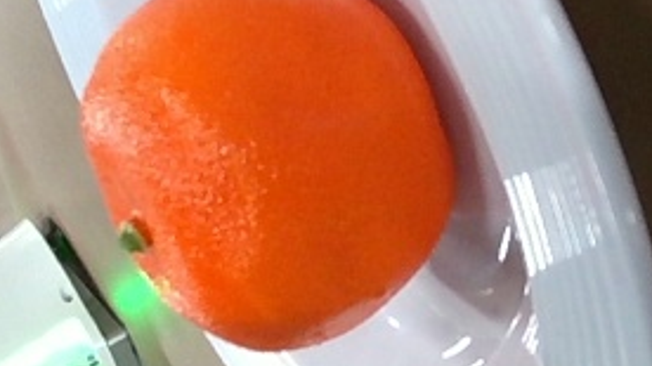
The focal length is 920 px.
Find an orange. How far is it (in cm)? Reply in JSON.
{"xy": [268, 149], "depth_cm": 14.9}
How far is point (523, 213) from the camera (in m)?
0.118
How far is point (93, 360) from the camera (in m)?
0.690
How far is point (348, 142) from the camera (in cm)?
15.4
